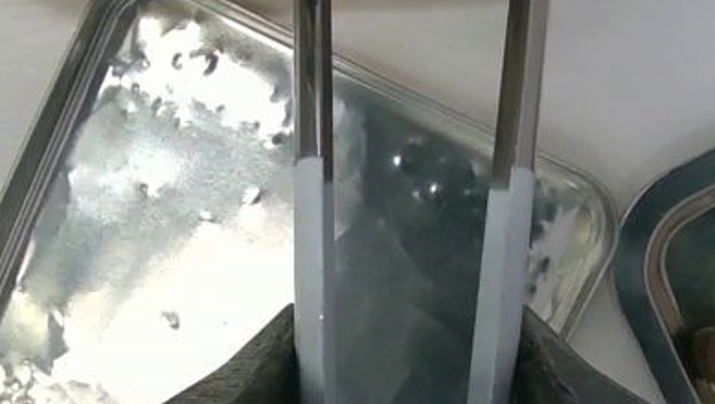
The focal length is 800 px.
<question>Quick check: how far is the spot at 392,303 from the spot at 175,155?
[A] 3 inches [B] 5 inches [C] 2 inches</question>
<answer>A</answer>
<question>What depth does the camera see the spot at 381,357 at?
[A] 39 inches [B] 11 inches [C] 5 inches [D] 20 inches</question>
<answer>B</answer>
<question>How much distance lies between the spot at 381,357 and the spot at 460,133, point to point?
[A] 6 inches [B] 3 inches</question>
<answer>B</answer>
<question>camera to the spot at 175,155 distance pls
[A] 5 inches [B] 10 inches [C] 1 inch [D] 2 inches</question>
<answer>B</answer>
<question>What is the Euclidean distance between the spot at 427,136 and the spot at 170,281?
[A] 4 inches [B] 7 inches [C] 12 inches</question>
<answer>A</answer>
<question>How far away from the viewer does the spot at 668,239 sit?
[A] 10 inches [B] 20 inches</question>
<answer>A</answer>
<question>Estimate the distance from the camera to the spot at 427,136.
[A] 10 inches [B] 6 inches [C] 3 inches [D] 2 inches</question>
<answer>A</answer>
